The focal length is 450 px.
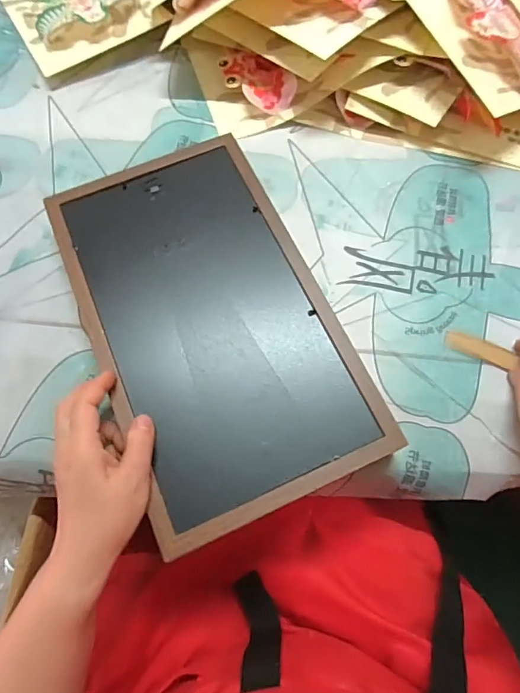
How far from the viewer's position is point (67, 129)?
20.61 inches

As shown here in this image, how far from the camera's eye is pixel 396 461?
38.4cm

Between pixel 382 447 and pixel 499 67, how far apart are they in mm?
420

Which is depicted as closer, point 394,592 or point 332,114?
point 394,592

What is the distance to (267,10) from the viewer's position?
18.81 inches

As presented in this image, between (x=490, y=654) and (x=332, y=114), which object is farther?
(x=332, y=114)

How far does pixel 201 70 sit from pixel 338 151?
0.20 metres

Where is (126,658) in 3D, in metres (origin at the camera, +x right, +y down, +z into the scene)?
(-0.127, 0.296, 0.426)

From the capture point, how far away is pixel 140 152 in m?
0.51

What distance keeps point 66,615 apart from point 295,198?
42.1 centimetres

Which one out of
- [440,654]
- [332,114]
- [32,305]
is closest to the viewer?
[440,654]

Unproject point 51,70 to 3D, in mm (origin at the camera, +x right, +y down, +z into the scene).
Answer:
(-256, -340, 551)

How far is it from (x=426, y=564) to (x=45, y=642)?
32.5cm

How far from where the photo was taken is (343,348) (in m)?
0.38

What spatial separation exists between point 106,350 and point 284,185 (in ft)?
0.87

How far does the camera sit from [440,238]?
46.7 centimetres

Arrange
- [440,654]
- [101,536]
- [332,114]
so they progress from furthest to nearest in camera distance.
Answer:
[332,114], [440,654], [101,536]

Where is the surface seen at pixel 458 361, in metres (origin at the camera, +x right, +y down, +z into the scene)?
(0.185, 0.014, 0.417)

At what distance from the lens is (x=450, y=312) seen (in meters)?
0.43

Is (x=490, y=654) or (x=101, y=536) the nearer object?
(x=101, y=536)

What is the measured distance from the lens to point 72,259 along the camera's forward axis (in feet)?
1.35

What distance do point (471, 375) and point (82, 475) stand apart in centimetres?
33.8

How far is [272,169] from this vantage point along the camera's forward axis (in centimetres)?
50.2
